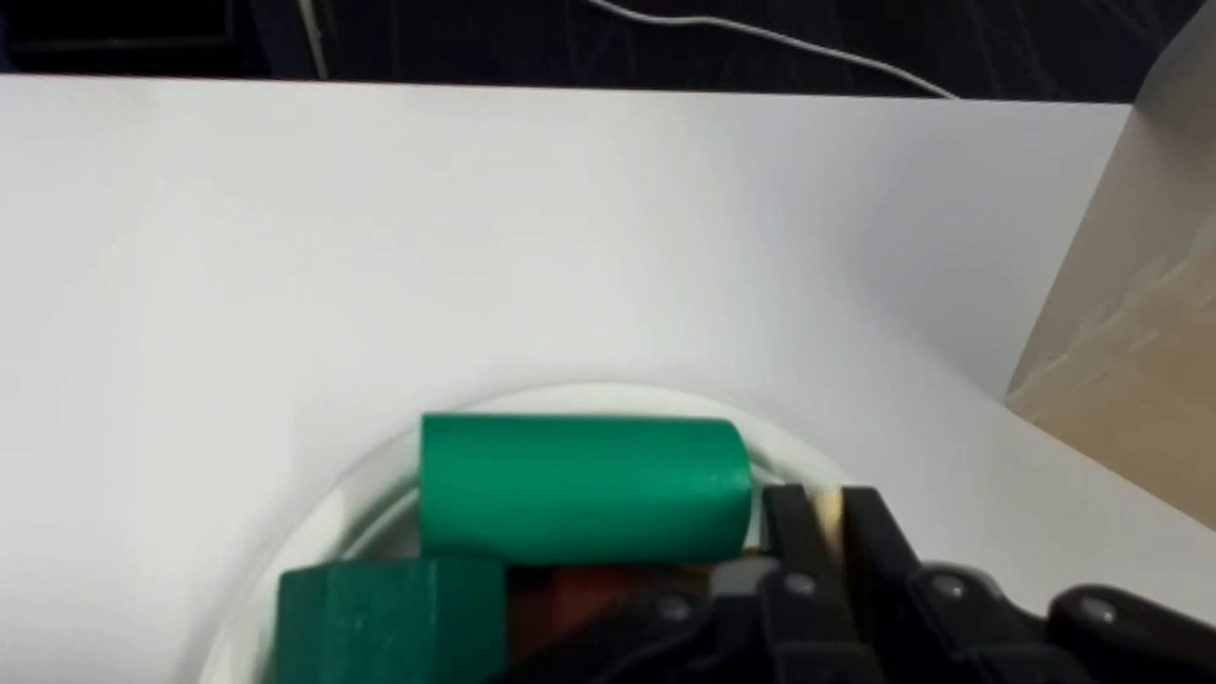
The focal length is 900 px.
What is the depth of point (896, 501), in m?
0.218
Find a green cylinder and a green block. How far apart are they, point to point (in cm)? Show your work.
Green cylinder: pixel (552, 490), depth ≈ 16.4 cm
Green block: pixel (387, 625), depth ≈ 14.7 cm
Offset in the image plane ≈ 3.3 cm
Depth offset = 16.4 - 14.7 = 1.7 cm
Distance = √(offset in the image plane² + depth offset²) = √(3.3² + 1.7²) = 3.7 cm
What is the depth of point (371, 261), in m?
0.216
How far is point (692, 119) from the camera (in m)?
0.245
